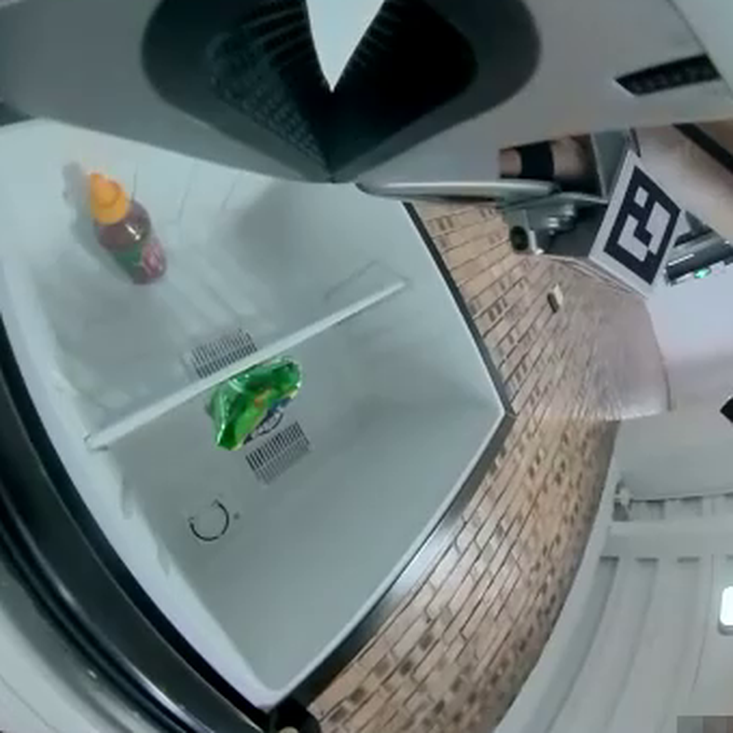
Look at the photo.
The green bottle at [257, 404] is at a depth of 26.1 centimeters.
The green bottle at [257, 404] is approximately 4.4 centimeters in width.
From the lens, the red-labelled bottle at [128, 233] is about 26.0 centimeters away.
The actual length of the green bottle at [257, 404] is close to 8.7 centimeters.
